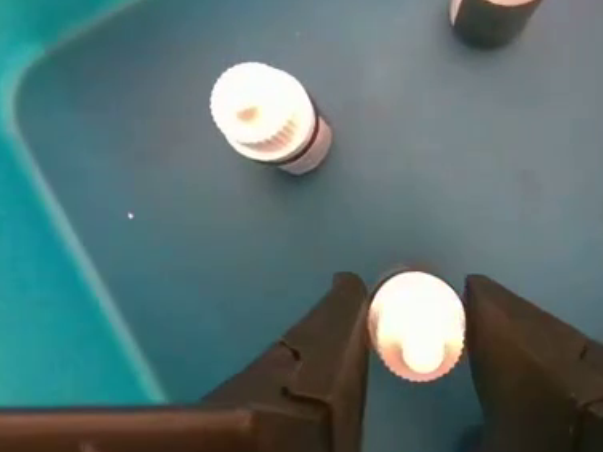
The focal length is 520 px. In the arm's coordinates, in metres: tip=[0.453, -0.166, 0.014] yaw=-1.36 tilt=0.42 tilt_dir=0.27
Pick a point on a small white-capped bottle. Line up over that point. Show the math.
Small white-capped bottle: at (416, 312)
Spot straight below the gripper: (416, 293)
Offset right in the picture ≈ -0.002 m
Offset up in the picture ≈ -0.001 m
Picture right, in the arm's axes = (cos(yaw), sin(yaw)) = (cos(-1.36), sin(-1.36)) = (0.209, -0.978)
Picture up, in the arm's axes = (-sin(yaw), cos(yaw)) = (0.978, 0.209)
Move = offset right * picture right + offset up * picture up = -0.002 * (0.209, -0.978) + (-0.001) * (0.978, 0.209) = (-0.001, 0.002) m
New position = tip + move = (0.453, -0.166) + (-0.001, 0.002) = (0.452, -0.164) m
Length of the move = sqrt((-0.001)^2 + 0.002^2) = 0.002 m
Lined up already (within 0.02 m)? 0.002 < 0.02, so yes
